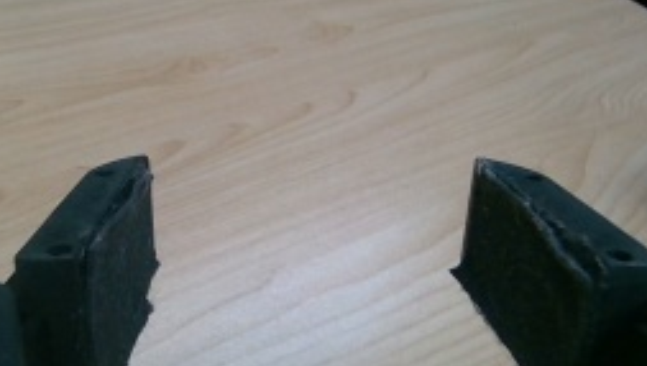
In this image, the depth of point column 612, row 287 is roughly 0.075 m.
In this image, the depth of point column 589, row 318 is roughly 0.076 m.
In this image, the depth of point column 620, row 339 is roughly 0.077 m.
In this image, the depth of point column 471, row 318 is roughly 0.347 m.
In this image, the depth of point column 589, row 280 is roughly 0.076 m.
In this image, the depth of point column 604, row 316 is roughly 0.076 m.
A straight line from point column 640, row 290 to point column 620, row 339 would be 0.007 m long.
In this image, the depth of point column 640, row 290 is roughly 0.076 m.
